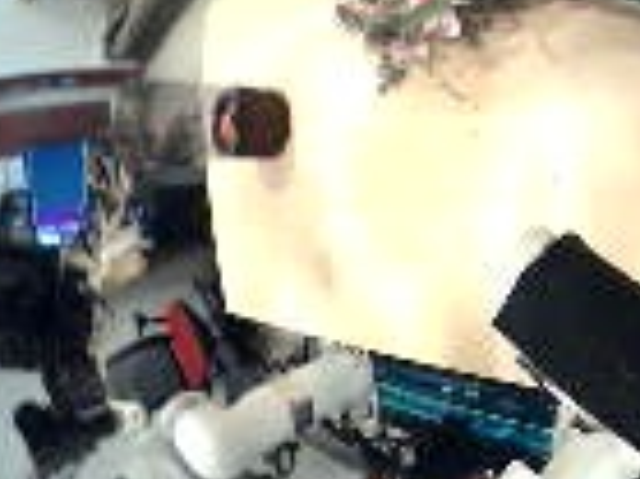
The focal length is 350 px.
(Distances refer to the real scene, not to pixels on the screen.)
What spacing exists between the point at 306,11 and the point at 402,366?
601 mm

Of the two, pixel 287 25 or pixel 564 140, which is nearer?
pixel 564 140

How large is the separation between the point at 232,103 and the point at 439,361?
475mm

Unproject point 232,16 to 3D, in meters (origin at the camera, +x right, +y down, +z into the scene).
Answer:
(-0.221, -0.494, 0.732)

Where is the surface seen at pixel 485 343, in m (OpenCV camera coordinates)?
(0.187, 0.118, 0.356)

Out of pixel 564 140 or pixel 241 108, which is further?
pixel 241 108

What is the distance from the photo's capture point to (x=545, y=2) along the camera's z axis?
0.261 metres

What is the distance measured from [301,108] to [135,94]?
0.813ft

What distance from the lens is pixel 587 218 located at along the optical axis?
0.258 metres

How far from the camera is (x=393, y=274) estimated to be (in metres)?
0.455

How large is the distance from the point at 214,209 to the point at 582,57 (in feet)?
2.617

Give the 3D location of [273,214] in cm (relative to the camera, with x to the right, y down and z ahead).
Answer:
(-8.6, -4.7, 66.3)

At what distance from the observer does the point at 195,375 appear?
6.812 ft

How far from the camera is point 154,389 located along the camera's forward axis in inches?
83.96

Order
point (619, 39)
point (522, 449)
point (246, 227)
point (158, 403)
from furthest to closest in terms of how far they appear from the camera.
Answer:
point (158, 403) > point (246, 227) > point (522, 449) > point (619, 39)

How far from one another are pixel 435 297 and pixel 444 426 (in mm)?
244

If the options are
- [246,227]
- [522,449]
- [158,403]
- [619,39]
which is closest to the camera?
[619,39]

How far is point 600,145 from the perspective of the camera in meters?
0.241

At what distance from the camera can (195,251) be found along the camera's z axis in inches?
118.10

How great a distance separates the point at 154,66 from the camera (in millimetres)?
3611

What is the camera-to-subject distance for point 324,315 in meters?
0.588

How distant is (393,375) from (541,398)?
0.255 m
